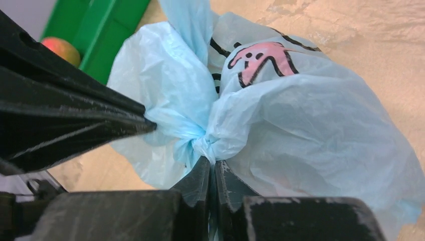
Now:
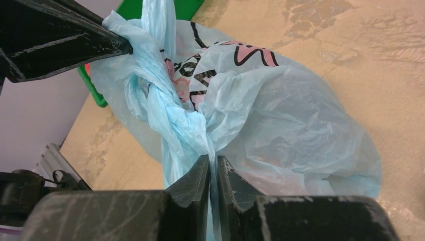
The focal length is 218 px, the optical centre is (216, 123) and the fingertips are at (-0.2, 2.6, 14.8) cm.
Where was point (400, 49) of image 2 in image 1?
[407, 27]
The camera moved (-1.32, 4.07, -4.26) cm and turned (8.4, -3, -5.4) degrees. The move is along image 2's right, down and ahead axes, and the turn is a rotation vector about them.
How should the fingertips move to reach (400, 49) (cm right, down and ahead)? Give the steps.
Match in image 1: (407, 27)
Lens distortion: small
Without the rotation = (407, 27) rotated by (-8.4, 3, 5.4) degrees = (425, 78)
Shift in y = 78 − 49 = 29 px
Pixels from centre = 78 − 123 = -45 px
Depth = (focal length × move down − pixels from centre × move ahead) / shift = (218 × 4.07 − (-45) × (-4.26)) / 29 = (887.26 − 191.7) / 29 = 695.56 / 29 = 24.0 cm
Right of the camera ≈ 20.6 cm
Down from the camera ≈ -8.3 cm
Offset = (right, down, depth) − fingertips = (20.6, -8.3, 24.0) − (-0.2, 2.6, 14.8) = (20.8, -10.9, 9.2) cm
Between the fingers? no
